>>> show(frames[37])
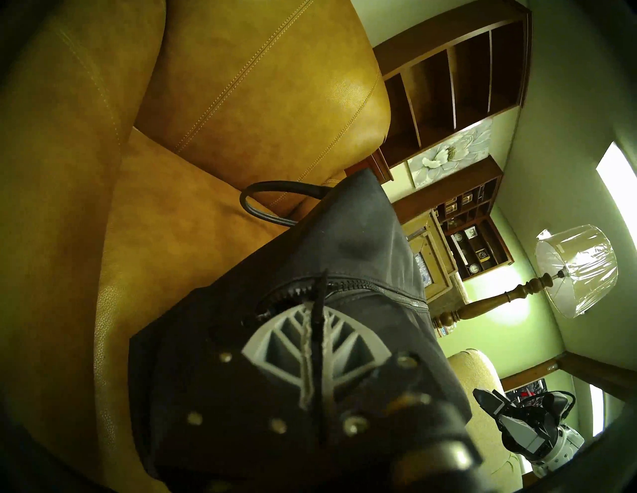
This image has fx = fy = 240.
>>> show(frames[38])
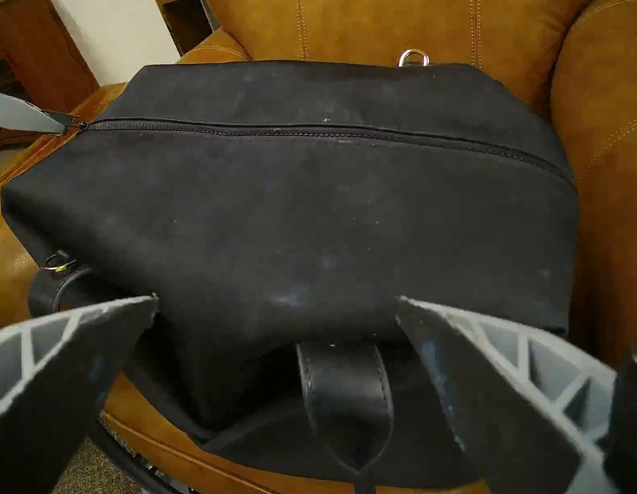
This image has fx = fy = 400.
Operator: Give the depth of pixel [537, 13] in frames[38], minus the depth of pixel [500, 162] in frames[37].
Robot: -2.67 m.
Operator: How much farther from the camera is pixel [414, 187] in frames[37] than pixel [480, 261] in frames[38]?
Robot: 3.10 m.
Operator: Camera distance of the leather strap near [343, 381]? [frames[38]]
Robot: Around 0.16 m.
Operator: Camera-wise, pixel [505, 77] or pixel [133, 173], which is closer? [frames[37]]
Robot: Pixel [133, 173].
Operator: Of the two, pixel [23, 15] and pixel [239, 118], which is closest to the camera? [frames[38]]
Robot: Pixel [239, 118].
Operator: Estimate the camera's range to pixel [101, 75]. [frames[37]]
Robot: Around 0.14 m.
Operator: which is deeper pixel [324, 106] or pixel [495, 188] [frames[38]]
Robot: Pixel [324, 106].
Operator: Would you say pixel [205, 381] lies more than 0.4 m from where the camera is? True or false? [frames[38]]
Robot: False.
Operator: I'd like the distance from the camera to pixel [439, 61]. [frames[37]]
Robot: Around 1.41 m.
